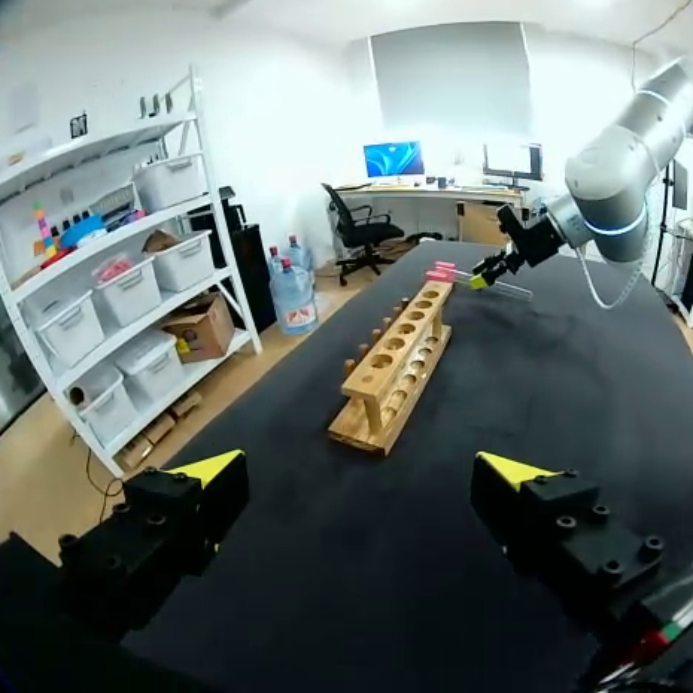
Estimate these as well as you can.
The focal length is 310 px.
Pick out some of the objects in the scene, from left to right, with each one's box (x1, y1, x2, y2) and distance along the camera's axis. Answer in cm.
- white storage shelf: [54, 268, 230, 392], 106.7 cm
- white plastic storage bin: [75, 364, 137, 446], 106.6 cm
- white plastic storage bin: [95, 256, 161, 326], 111.4 cm
- white storage shelf: [104, 329, 252, 458], 124.7 cm
- white plastic storage bin: [116, 331, 183, 401], 124.9 cm
- white plastic storage bin: [134, 156, 207, 213], 111.2 cm
- cardboard box: [142, 413, 176, 446], 134.2 cm
- white plastic storage bin: [154, 231, 215, 292], 129.5 cm
- cardboard box: [161, 294, 235, 364], 148.8 cm
- blue water jug: [271, 256, 319, 335], 187.3 cm
- black office chair: [322, 183, 404, 286], 230.2 cm
- wooden test tube rack: [328, 282, 453, 456], 27.5 cm
- computer monitor: [364, 142, 425, 177], 267.2 cm

